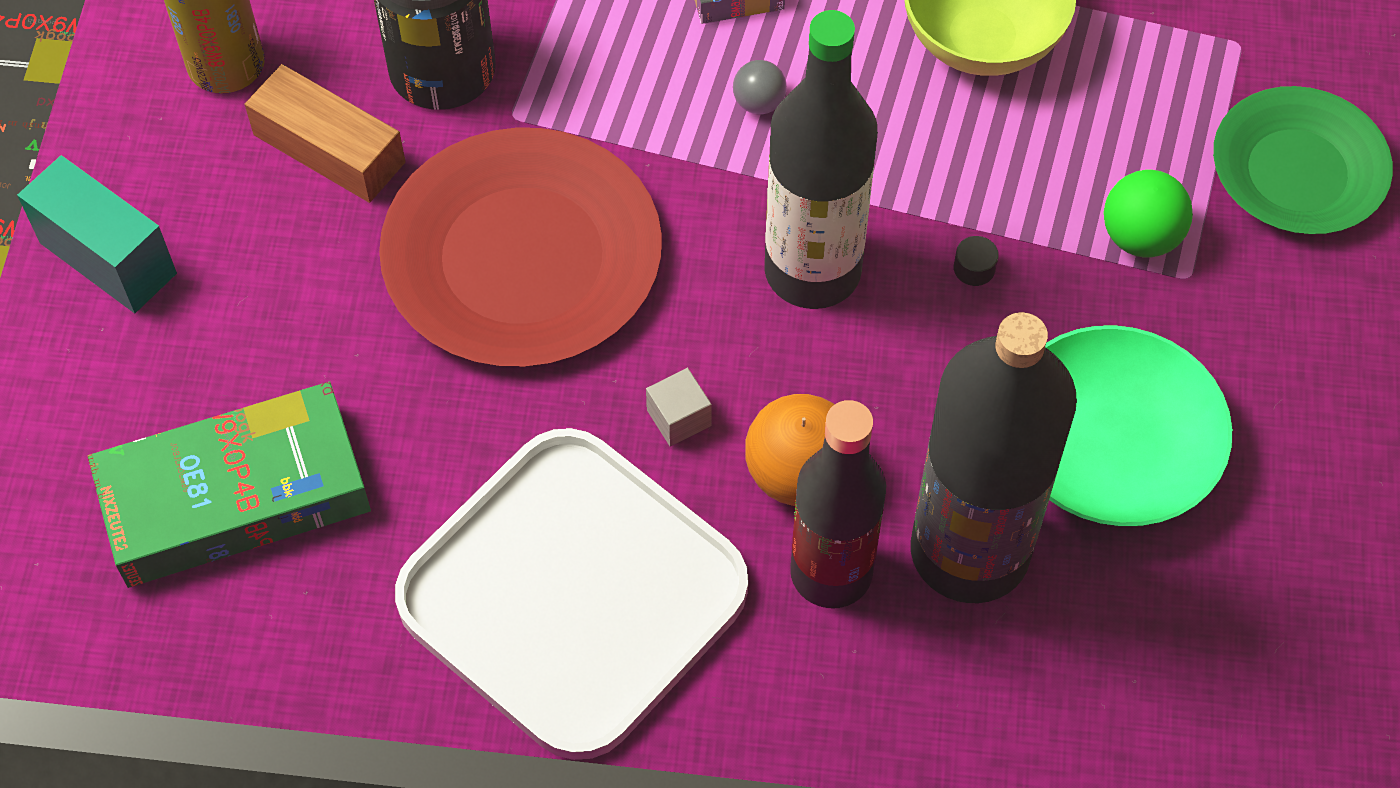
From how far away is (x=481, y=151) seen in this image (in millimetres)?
1823

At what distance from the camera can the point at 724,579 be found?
1.659 m

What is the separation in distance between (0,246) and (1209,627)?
172.4 centimetres

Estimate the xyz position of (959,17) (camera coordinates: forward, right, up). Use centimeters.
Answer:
(190.0, 21.5, 31.1)

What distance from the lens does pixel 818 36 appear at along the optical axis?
4.994 ft

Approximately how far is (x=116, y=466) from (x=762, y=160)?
1.828 ft

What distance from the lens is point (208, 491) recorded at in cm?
165.2

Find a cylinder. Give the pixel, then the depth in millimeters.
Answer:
(975, 260), 1766 millimeters

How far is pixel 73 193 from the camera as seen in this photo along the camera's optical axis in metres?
1.741

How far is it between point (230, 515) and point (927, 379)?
0.527m

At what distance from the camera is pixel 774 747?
1602 mm

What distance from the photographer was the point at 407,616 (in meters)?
1.632

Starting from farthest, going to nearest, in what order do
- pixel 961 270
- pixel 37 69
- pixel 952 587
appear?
1. pixel 37 69
2. pixel 961 270
3. pixel 952 587

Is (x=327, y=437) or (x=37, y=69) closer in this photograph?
(x=327, y=437)

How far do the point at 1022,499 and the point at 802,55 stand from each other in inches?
20.78

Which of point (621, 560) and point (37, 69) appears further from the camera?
point (37, 69)

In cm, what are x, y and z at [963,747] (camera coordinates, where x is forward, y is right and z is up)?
(160.2, 18.4, -24.6)

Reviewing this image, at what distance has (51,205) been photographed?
1.736m
